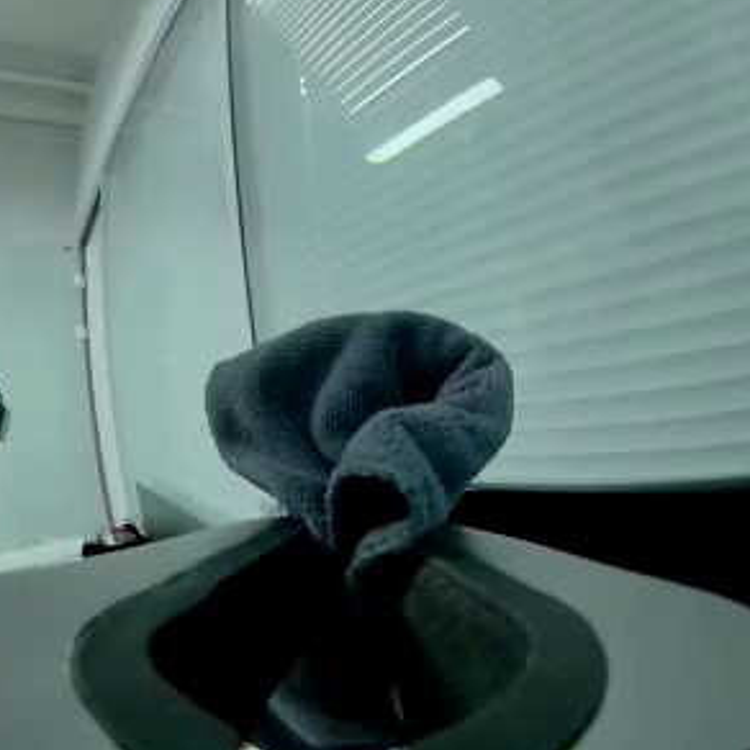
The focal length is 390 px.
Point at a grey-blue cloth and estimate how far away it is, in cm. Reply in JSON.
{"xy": [412, 417], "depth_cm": 9.9}
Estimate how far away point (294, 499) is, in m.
0.10
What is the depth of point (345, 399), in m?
0.11
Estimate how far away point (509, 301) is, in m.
0.32
